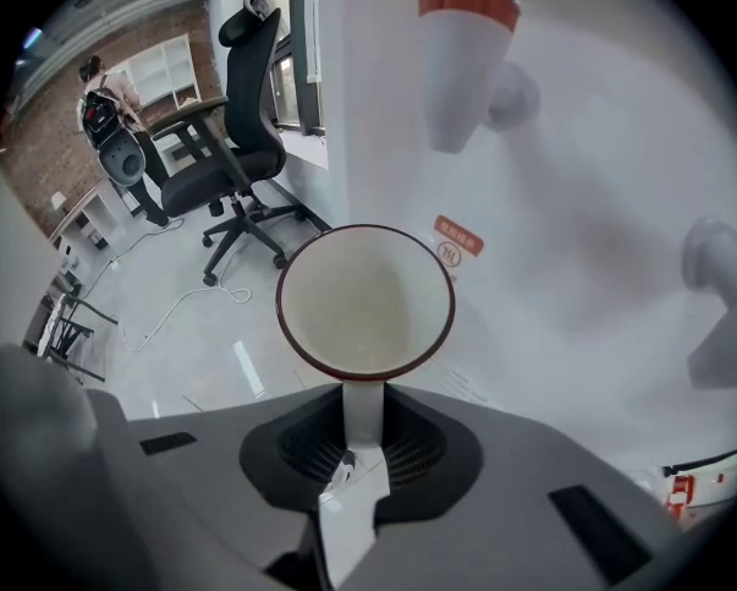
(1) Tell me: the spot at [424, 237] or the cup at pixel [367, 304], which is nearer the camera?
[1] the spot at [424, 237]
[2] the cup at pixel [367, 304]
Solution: 2
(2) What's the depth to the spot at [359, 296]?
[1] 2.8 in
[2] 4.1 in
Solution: 2
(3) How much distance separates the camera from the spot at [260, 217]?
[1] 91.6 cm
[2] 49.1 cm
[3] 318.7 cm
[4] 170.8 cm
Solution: 1
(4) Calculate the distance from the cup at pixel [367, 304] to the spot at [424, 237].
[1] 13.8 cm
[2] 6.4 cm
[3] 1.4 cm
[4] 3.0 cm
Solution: 2
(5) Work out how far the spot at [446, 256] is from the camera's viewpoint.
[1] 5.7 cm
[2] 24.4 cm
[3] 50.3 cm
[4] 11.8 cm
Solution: 4
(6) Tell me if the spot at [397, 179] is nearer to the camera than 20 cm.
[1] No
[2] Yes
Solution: 2
